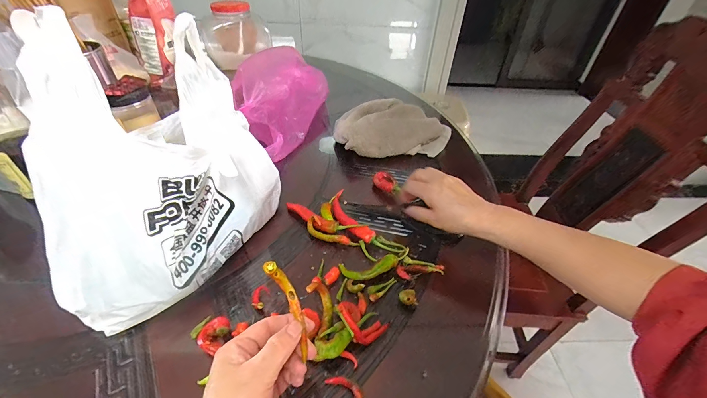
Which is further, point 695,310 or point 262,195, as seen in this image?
point 262,195

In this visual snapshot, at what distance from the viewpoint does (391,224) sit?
19.22 inches

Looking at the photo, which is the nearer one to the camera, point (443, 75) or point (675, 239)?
point (675, 239)

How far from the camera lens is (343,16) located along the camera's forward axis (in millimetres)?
1275

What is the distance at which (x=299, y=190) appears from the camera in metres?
0.549

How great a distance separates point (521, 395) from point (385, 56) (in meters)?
1.413

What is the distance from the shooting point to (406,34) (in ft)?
4.221

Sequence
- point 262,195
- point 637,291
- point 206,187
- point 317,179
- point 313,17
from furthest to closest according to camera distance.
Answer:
point 313,17, point 317,179, point 262,195, point 206,187, point 637,291

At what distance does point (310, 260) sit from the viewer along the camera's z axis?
1.440ft

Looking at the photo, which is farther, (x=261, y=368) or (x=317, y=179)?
(x=317, y=179)

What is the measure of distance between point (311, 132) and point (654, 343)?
600 mm

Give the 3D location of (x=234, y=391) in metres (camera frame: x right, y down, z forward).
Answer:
(-0.081, 0.131, 0.210)

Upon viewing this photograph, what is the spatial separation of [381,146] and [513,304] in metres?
0.530

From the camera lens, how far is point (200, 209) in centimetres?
38.5

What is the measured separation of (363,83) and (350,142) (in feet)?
1.367

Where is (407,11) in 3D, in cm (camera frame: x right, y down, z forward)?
(21.6, -75.0, 123.7)

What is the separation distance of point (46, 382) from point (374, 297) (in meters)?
0.349

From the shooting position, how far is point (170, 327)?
36.0cm

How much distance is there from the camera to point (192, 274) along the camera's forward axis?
348 millimetres

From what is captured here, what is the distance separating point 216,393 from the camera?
21.1 cm

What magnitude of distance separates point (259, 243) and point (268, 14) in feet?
3.786

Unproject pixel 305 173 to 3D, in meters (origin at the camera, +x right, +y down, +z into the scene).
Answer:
(-0.091, -0.049, 0.587)

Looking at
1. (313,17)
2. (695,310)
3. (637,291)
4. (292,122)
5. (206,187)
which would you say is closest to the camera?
(695,310)
